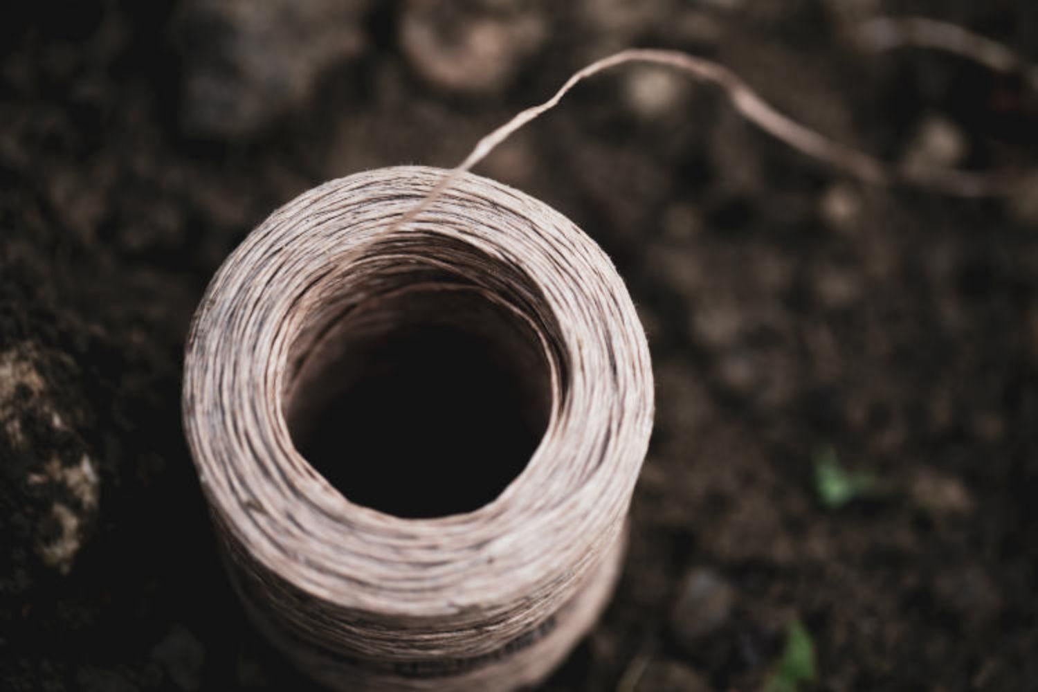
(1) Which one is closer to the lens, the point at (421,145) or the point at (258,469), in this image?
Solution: The point at (258,469).
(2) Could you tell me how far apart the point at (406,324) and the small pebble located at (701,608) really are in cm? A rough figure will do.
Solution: 7 cm.
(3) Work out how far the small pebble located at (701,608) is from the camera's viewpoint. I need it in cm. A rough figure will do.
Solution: 27 cm.
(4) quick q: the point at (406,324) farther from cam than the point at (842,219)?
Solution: No.
